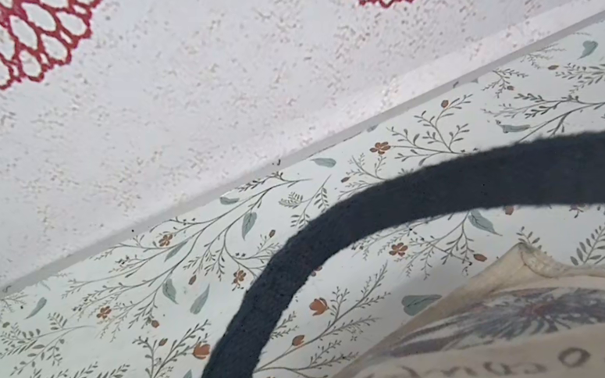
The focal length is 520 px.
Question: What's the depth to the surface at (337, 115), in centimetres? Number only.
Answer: 58.5

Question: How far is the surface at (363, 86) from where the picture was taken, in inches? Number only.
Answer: 22.9

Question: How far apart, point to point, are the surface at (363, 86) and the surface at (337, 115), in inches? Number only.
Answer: 1.6

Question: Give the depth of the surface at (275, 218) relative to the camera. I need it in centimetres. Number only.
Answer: 51.6

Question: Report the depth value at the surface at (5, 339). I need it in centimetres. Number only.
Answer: 51.3

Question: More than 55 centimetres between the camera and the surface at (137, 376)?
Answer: No

